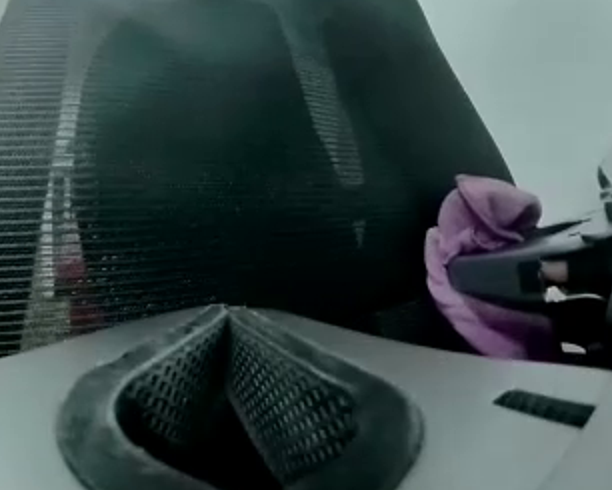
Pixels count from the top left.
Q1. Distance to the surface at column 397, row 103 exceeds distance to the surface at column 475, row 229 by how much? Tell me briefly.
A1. Depth difference is 6.3 centimeters.

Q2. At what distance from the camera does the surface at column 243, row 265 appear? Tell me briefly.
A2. Around 15.6 centimeters.

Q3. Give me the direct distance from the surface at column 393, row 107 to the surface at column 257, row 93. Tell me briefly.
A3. Looks like 13.7 centimeters.

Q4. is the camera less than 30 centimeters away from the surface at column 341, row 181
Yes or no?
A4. yes

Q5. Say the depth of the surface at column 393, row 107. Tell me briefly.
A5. Roughly 25.6 centimeters from the viewpoint.

